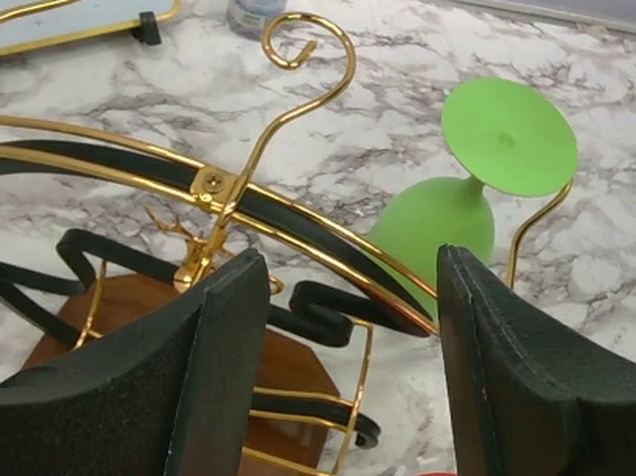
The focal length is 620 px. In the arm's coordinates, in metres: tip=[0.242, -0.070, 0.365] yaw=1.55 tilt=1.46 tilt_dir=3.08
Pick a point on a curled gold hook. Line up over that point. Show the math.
Curled gold hook: pixel (206, 183)
Going straight down, the gripper lands at: (193, 470)
Offset right in the image ≈ -0.034 m (measured parallel to the ground, though from here the point appears right of the landing spot)
Offset up in the image ≈ 0.053 m
Image right, in the arm's axes = (cos(yaw), sin(yaw)) = (cos(1.55), sin(1.55)) = (0.021, 1.000)
Image up, in the arm's axes = (-sin(yaw), cos(yaw)) = (-1.000, 0.021)
Move = offset right × image right + offset up × image up = -0.034 × (0.021, 1.000) + 0.053 × (-1.000, 0.021) = (-0.054, -0.033) m
Target = tip + move = (0.242, -0.070) + (-0.054, -0.033) = (0.188, -0.103) m
Length of the move = √((-0.054)² + (-0.033)²) = 0.063 m
Lined up before moving (within 0.02 m)? 0.063 ≥ 0.02, so no
